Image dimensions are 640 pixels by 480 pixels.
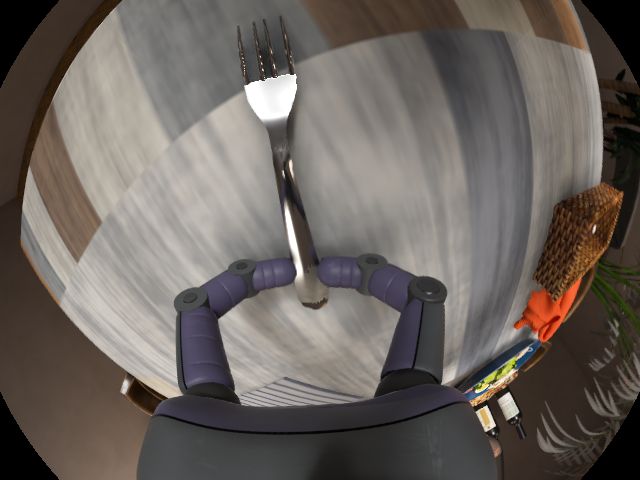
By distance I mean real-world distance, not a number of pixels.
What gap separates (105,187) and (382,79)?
18.4cm

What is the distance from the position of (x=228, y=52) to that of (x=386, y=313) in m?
0.20

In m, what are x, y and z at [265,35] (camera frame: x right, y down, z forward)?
(-0.024, -0.091, 0.062)

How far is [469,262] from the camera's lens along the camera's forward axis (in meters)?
0.14

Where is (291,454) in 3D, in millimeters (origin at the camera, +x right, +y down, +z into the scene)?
(-5, 34, 21)

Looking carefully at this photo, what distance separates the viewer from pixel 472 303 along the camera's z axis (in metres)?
0.17

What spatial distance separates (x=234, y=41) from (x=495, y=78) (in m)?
0.15

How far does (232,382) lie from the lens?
5.5 cm

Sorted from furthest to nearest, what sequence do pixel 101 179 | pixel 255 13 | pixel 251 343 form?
1. pixel 251 343
2. pixel 101 179
3. pixel 255 13

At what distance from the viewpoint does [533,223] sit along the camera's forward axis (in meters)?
0.13

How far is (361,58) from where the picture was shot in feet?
0.25

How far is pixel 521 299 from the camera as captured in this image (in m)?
0.19

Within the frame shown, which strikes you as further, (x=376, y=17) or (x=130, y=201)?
(x=130, y=201)

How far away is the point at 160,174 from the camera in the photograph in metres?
0.09

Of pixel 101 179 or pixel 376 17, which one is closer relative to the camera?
pixel 376 17

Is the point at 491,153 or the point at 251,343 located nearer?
the point at 491,153

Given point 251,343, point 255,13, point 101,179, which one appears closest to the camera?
point 255,13

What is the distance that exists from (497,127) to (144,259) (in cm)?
26.3

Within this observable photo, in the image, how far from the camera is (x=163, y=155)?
0.294 feet

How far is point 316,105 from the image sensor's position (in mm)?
87

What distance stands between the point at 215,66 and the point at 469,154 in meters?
0.15

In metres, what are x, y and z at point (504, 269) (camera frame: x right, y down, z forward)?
(0.182, 0.029, 0.154)

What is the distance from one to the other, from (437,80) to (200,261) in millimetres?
179
